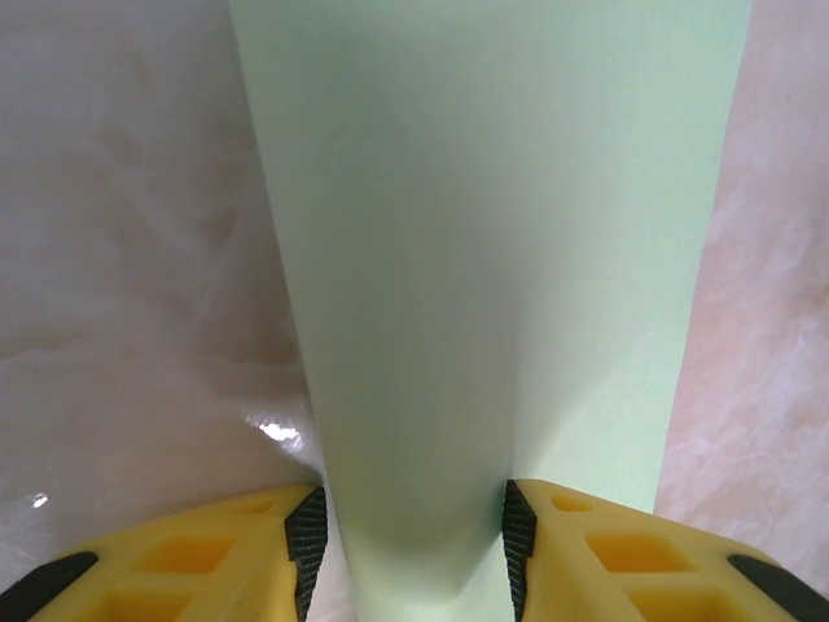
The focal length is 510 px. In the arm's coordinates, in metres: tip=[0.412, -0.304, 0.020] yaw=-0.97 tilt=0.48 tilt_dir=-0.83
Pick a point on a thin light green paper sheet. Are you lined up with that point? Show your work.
Thin light green paper sheet: pixel (490, 169)
Spot straight below the gripper: (405, 495)
Error right in the image ≈ 0.014 m
Error up in the image ≈ 0.059 m
Image right, in the arm's axes = (cos(yaw), sin(yaw)) = (cos(-0.97), sin(-0.97)) = (0.565, -0.825)
Image up, in the arm's axes = (-sin(yaw), cos(yaw)) = (0.825, 0.565)
Move = error right × image right + error up × image up = 0.014 × (0.565, -0.825) + 0.059 × (0.825, 0.565) = (0.057, 0.022) m
Target = tip + move = (0.412, -0.304) + (0.057, 0.022) = (0.469, -0.282) m
Distance to move = √(0.057² + 0.022²) = 0.061 m
Lined up (within 0.02 m)? 0.061 ≥ 0.02, so no
